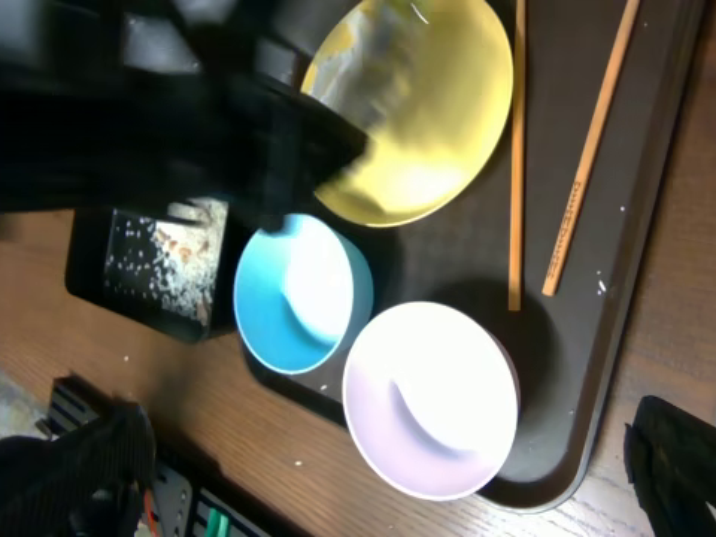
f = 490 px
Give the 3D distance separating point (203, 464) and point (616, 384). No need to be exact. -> Roughly 38 cm
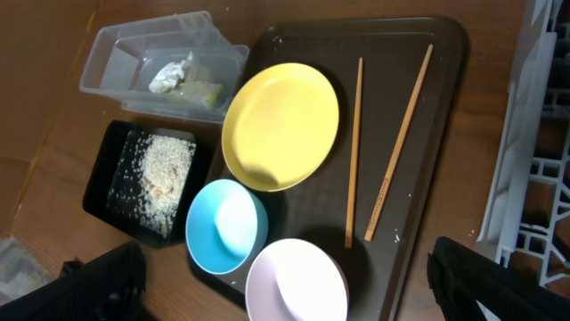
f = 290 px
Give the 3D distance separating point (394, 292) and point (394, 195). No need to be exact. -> Roughly 10 cm
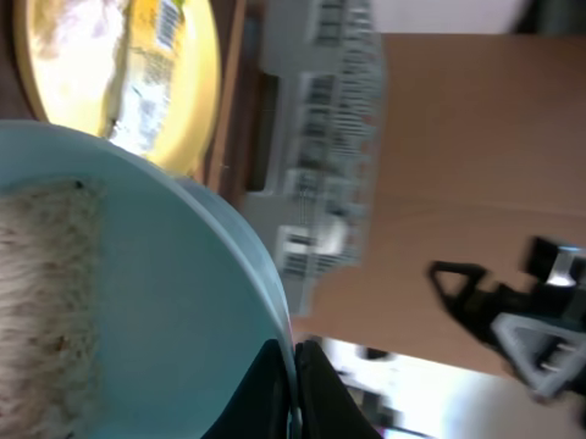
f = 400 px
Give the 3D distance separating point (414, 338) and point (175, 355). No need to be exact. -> Roughly 98 cm
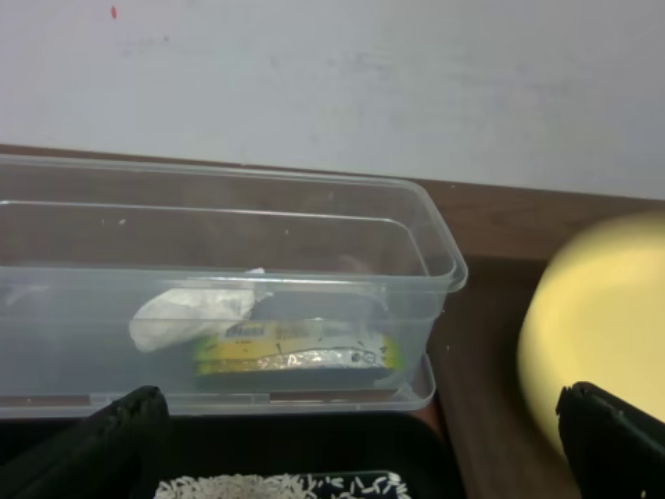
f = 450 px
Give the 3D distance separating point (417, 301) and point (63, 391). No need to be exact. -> Roughly 22 cm
